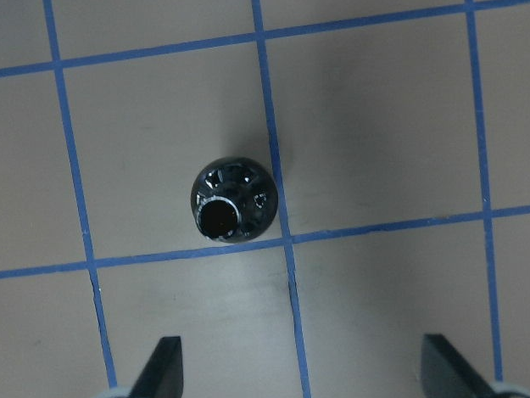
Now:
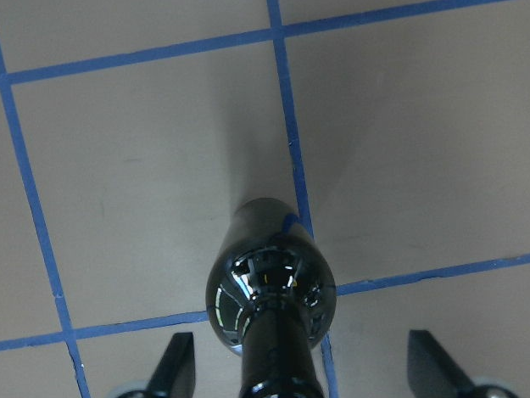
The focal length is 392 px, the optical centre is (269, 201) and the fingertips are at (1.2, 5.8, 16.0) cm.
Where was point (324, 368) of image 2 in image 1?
[290, 302]
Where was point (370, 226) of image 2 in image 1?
[328, 186]
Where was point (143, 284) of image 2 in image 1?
[151, 225]
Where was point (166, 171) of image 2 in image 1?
[172, 137]
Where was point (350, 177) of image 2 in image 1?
[313, 147]
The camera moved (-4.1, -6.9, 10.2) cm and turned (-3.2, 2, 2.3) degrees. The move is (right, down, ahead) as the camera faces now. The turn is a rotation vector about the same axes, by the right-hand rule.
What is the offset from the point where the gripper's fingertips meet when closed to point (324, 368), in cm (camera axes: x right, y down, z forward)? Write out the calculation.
In image 1: (290, 302)
Lens distortion: small
With the camera's turn undone = (290, 302) rotated by (3.2, -2, -2.3) degrees = (280, 278)
Disparity in y = 278 - 368 = -90 px
Pixels from centre = 278 - 201 = 77 px
Depth = (focal length × move down - pixels from centre × move ahead) / disparity = (392 × (-6.9) - 77 × 10.2) / (-90) = (-2704.8 - 785.4) / (-90) = -3490.2 / (-90) = 38.8 cm
Right of the camera = (x - centre x) × depth / focal length = (324 - 269) × 38.8 / 392 = 5.4 cm
Down from the camera = (y - centre y) × depth / focal length = (368 - 201) × 38.8 / 392 = 16.5 cm
From the fingertips = (right, down, depth) - fingertips = (5.4, 16.5, 38.8) - (1.2, 5.8, 16.0) = (4.2, 10.7, 22.8) cm
Between the fingers? no
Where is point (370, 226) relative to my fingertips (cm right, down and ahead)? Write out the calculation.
In image 1: (328, 186)
Lens distortion: small
With the camera's turn undone = (328, 186) rotated by (3.2, -2, -2.3) degrees = (313, 162)
Disparity in y = 162 - 226 = -64 px
Pixels from centre = 162 - 201 = -39 px
Depth = (focal length × move down - pixels from centre × move ahead) / disparity = (392 × (-6.9) - (-39) × 10.2) / (-64) = (-2704.8 - (-397.8)) / (-64) = -2307 / (-64) = 36.0 cm
Right of the camera = (x - centre x) × depth / focal length = (370 - 269) × 36.0 / 392 = 9.3 cm
Down from the camera = (y - centre y) × depth / focal length = (226 - 201) × 36.0 / 392 = 2.3 cm
From the fingertips = (right, down, depth) - fingertips = (9.3, 2.3, 36.0) - (1.2, 5.8, 16.0) = (8.1, -3.5, 20.0) cm
Between the fingers? no
